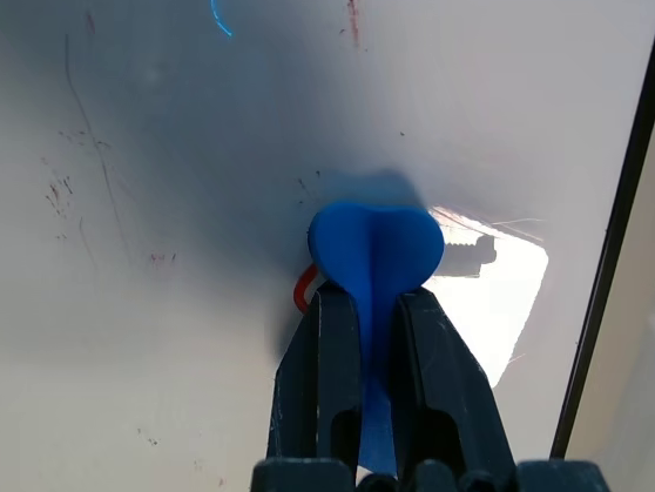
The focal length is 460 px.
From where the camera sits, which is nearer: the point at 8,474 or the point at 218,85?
the point at 218,85

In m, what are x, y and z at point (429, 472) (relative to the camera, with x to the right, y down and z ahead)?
(0.014, 0.031, 0.062)

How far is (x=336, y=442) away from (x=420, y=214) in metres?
0.060

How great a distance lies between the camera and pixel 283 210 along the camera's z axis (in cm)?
13.4

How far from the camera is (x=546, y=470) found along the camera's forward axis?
0.063 meters

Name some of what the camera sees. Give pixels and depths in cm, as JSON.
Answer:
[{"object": "blue eraser", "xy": [375, 244], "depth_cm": 11.5}]

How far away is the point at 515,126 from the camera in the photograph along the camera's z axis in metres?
0.129

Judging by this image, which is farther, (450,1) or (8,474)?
(8,474)

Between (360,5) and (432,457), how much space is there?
10.0cm

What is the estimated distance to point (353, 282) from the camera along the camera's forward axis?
113 millimetres

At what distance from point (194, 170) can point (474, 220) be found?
83 mm

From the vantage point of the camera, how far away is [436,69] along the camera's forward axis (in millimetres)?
119

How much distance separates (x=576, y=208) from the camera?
0.145 meters

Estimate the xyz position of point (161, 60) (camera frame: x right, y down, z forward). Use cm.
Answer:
(-4.1, -4.5, 11.4)

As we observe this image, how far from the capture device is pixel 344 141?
0.411 ft

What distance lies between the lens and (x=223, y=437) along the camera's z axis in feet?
0.543

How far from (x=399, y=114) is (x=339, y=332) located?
6.1 cm
